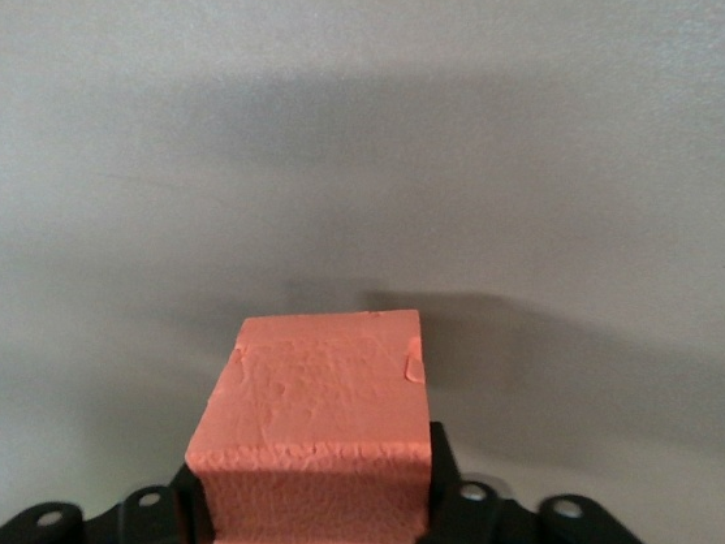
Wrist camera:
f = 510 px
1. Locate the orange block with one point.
(x=319, y=417)
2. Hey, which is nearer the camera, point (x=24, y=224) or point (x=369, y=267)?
point (x=369, y=267)
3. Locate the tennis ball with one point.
tennis ball not found
